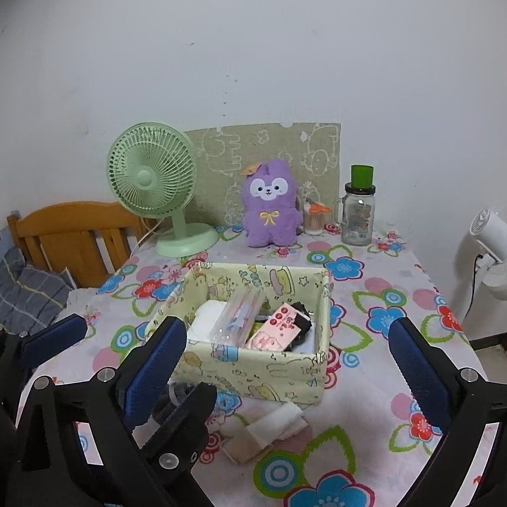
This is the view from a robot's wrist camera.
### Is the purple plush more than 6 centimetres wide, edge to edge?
Yes

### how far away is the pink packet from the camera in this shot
29.5 centimetres

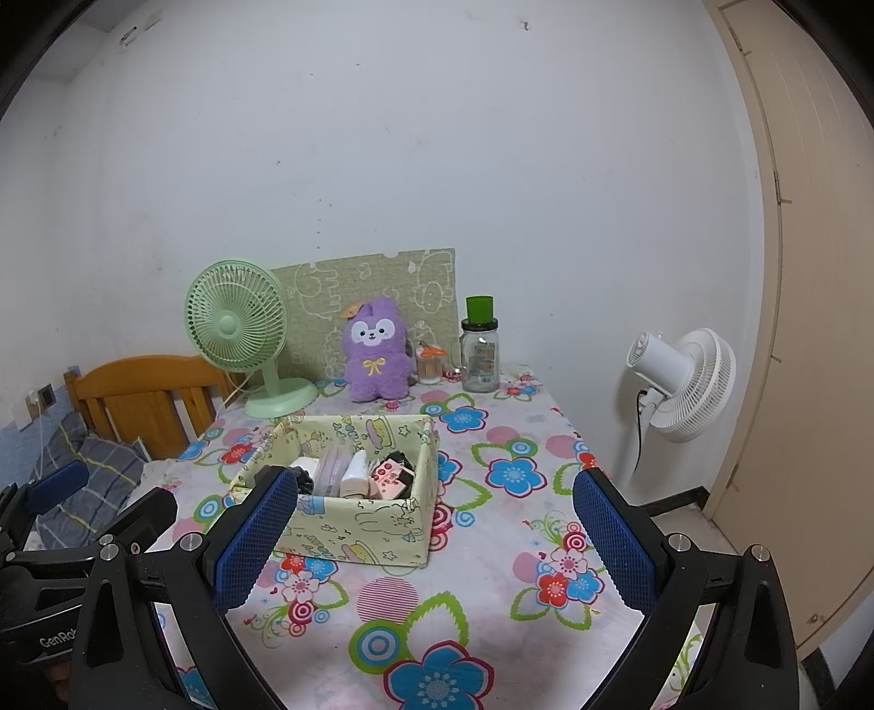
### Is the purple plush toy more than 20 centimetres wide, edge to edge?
No

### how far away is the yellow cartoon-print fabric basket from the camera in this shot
27.7 centimetres

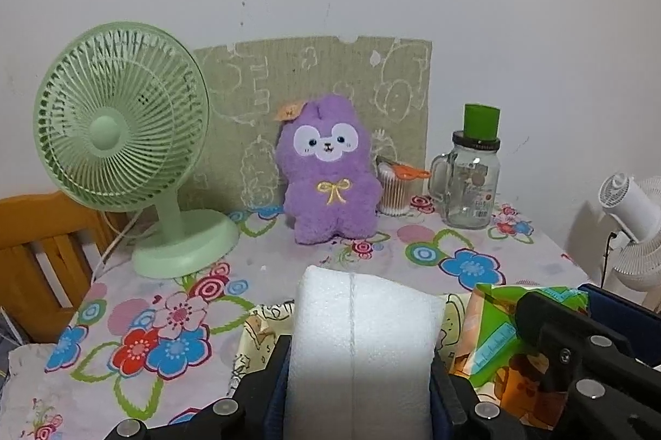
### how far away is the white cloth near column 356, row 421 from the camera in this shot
8.3 centimetres

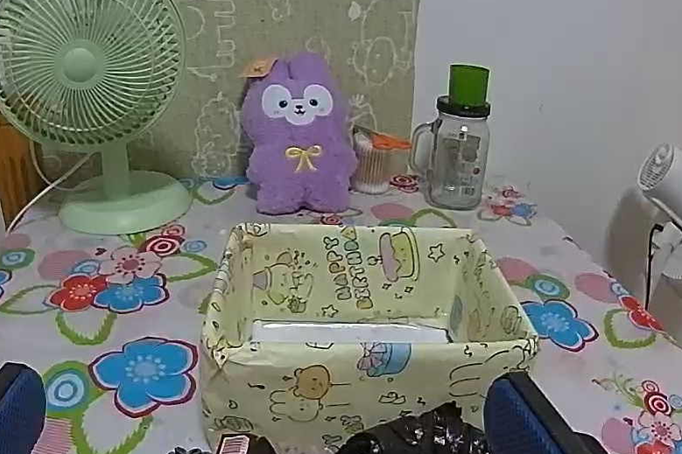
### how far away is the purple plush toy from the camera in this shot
66.4 centimetres

